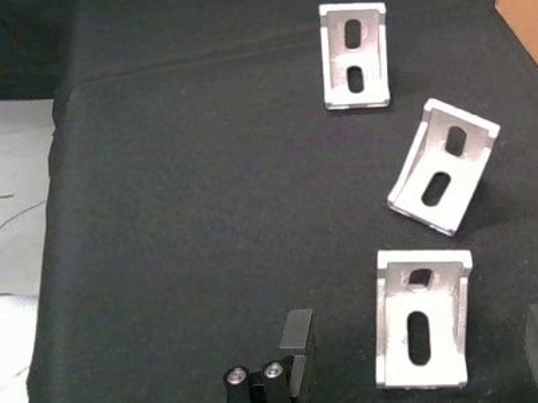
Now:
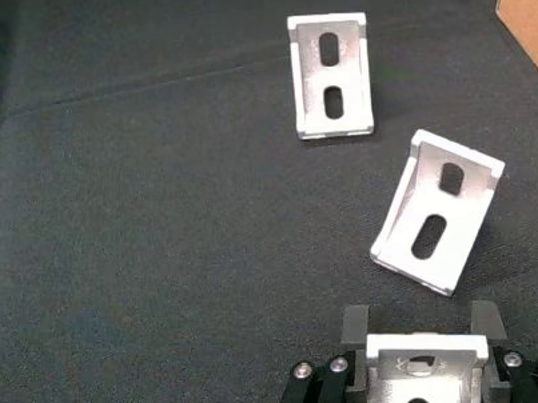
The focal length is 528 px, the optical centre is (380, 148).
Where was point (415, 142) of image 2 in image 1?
[427, 108]
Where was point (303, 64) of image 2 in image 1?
[331, 46]
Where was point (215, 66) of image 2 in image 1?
[252, 47]
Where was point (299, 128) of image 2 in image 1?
[327, 100]
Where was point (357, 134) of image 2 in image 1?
[375, 106]
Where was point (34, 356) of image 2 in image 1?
[112, 275]
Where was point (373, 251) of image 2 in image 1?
[389, 199]
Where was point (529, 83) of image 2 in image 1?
[522, 67]
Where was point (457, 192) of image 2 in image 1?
[460, 153]
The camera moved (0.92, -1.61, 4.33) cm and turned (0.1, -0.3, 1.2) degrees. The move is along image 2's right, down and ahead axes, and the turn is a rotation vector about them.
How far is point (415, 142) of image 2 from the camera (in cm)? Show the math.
In image 1: (427, 108)
Lens distortion: small
Corrected for the turn = (427, 108) rotated by (-0.1, 0.3, -1.2) degrees = (429, 108)
Shift in y = 108 - 142 = -34 px
Pixels from centre = 108 - 148 = -40 px
Depth = (focal length · move down - pixels from centre · move ahead) / shift = (528 · (-1.61) - (-40) · 4.33) / (-34) = (-850.08 - (-173.2)) / (-34) = -676.88 / (-34) = 19.9 cm
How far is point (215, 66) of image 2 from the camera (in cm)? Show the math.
In image 1: (252, 47)
Lens distortion: small
Corrected for the turn = (252, 47) rotated by (-0.1, 0.3, -1.2) degrees = (253, 51)
Shift in x = 253 - 215 = 38 px
Pixels from centre = 253 - 380 = -127 px
Depth = (focal length · move right - pixels from centre · move ahead) / shift = (528 · 0.92 - (-127) · 4.33) / 38 = (485.76 - (-549.91)) / 38 = 1035.67 / 38 = 27.3 cm
